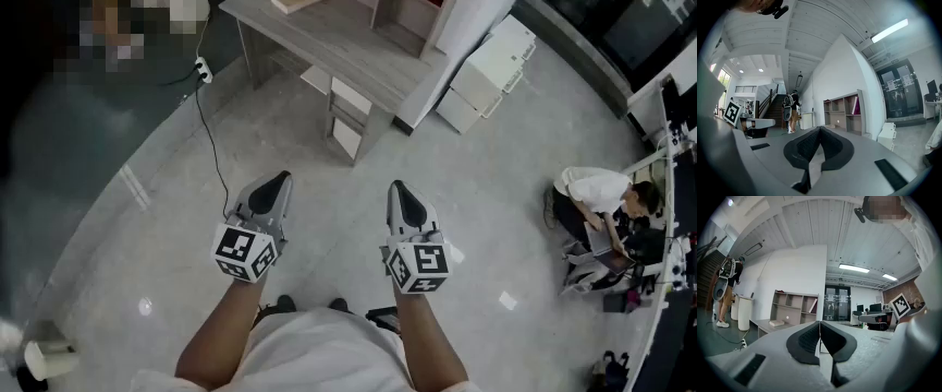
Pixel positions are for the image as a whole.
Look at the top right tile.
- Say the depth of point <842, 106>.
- 1.05 meters
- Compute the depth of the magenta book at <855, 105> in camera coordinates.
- 0.67 meters
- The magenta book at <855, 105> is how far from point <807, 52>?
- 1.87 meters
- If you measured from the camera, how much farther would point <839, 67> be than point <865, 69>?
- 0.31 meters
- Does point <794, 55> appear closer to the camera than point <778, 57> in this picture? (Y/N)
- Y
